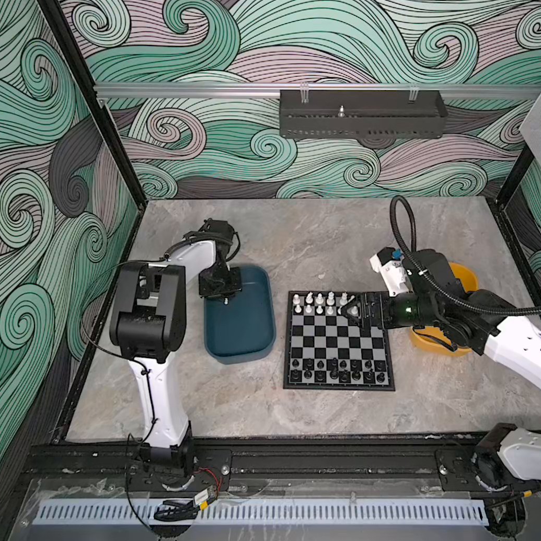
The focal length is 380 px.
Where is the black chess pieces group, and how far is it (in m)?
(338, 369), 0.861 m
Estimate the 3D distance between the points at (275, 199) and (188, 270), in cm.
66.1
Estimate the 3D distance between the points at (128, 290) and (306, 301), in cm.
50.4
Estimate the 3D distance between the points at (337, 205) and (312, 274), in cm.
28.6
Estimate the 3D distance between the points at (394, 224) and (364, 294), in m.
0.139
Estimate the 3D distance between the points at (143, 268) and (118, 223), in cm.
65.7
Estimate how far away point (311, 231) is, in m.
1.173
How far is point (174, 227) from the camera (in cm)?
117.8
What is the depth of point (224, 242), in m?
0.783
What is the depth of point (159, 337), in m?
0.538
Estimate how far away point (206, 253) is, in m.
0.724
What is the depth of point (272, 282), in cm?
104.8
